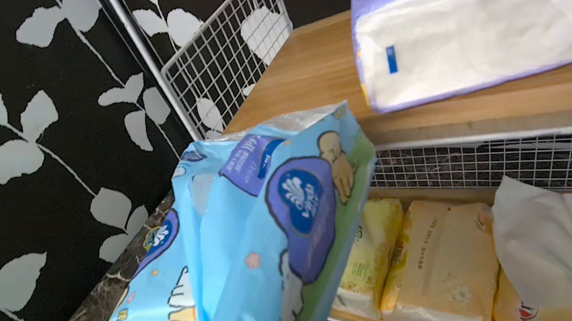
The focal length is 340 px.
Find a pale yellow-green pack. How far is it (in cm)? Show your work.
Position in the image: (363, 282)
Edges: (355, 313), (384, 199)
Size in pixels = √((384 - 355)² + (313 - 199)²) = 118 px
Real size ≈ 12.4 cm
Depth = focal length × real size / size in pixels = 340 × 12.4 / 118 = 35.7 cm
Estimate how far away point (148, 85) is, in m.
0.757
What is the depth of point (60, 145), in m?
0.640
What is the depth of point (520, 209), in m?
0.304
